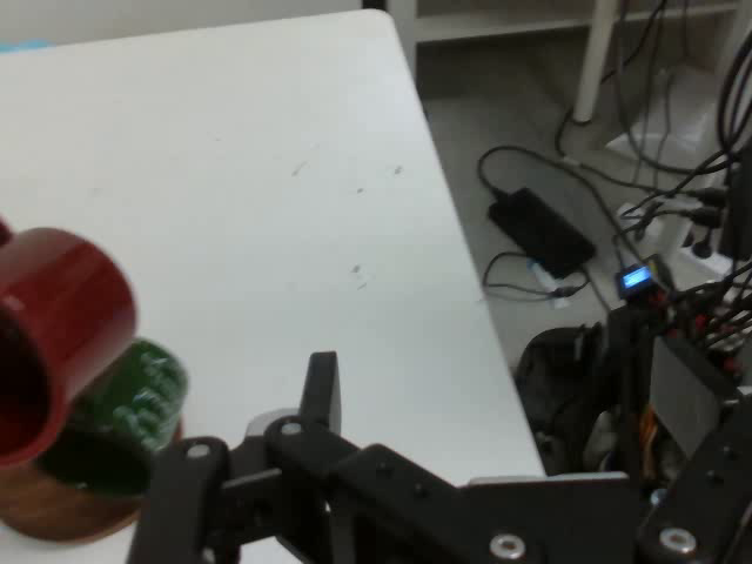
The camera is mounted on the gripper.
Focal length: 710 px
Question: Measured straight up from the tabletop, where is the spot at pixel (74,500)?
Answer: Its height is 18 millimetres.

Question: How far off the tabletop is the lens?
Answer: The camera is at 516 millimetres.

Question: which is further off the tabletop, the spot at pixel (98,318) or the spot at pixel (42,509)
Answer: The spot at pixel (98,318) is higher.

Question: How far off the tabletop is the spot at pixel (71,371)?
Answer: It's 235 millimetres up.

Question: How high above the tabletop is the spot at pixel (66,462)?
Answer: Its height is 62 millimetres.

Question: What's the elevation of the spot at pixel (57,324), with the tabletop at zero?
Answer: It's 253 millimetres up.

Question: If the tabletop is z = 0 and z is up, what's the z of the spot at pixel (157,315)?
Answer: Its height is 0 millimetres.

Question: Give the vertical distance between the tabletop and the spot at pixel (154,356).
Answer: Its height is 114 millimetres.

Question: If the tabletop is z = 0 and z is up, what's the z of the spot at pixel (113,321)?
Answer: It's 216 millimetres up.

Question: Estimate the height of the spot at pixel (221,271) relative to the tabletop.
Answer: It's 0 millimetres up.

